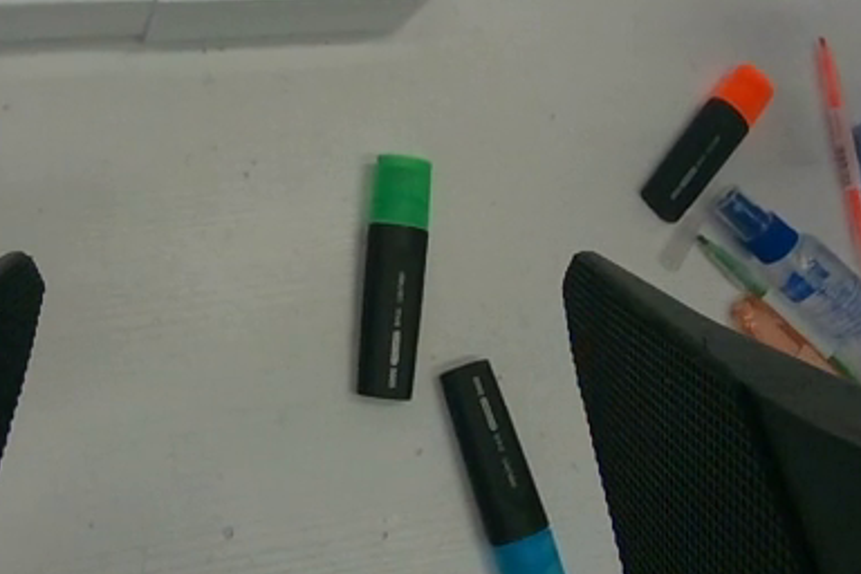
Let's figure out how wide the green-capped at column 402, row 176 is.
24 millimeters

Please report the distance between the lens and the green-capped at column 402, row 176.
385 millimeters

